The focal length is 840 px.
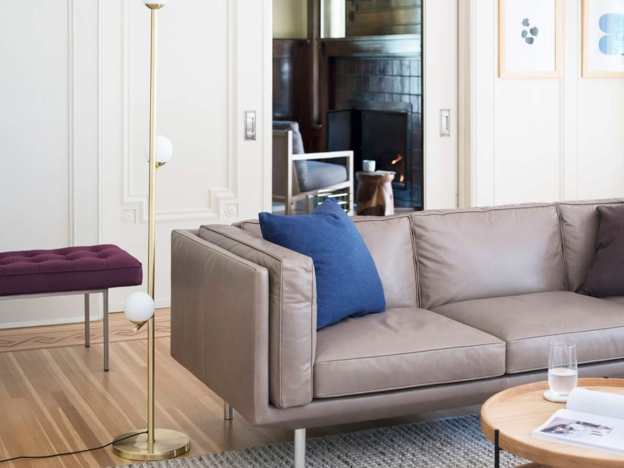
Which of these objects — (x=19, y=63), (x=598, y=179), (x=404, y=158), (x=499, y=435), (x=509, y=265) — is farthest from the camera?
(x=404, y=158)

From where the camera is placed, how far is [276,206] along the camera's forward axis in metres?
6.53

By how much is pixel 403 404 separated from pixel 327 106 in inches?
227

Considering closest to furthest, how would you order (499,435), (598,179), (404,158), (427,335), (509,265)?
(499,435), (427,335), (509,265), (598,179), (404,158)

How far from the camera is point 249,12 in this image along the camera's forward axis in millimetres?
4931

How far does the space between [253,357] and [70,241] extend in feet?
7.95

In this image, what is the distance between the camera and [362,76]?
7712mm

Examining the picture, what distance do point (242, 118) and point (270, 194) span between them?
48 centimetres

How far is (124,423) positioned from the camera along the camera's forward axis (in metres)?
3.14

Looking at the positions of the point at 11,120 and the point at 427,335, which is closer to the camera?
the point at 427,335

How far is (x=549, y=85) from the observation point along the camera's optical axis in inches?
227

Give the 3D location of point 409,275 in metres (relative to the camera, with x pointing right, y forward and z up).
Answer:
(0.38, 3.31, -0.16)

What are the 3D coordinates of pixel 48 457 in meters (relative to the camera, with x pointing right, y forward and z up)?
(-0.87, 2.80, -0.74)

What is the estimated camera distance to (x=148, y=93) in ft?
15.7

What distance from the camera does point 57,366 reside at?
3856 mm

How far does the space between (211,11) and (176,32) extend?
240 mm

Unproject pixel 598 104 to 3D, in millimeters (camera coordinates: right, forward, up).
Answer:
(2027, 5943, 914)

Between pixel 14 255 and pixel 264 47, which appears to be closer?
pixel 14 255

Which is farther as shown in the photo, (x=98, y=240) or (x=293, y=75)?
(x=293, y=75)

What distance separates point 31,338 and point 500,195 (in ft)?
10.4

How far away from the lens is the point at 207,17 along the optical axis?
486cm

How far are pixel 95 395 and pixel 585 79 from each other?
4.09 metres

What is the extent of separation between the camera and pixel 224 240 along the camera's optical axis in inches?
117
